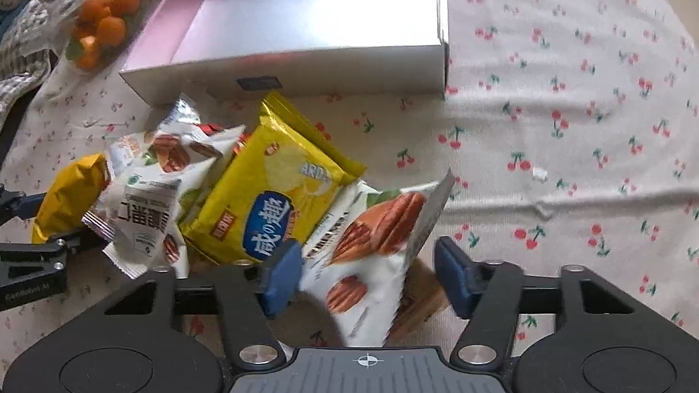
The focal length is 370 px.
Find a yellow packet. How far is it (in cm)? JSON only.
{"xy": [288, 173], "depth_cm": 17.8}
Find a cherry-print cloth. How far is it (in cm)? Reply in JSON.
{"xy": [585, 134], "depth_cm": 20.4}
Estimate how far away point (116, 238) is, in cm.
16.8
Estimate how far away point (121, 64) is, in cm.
33.6
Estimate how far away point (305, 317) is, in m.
0.181
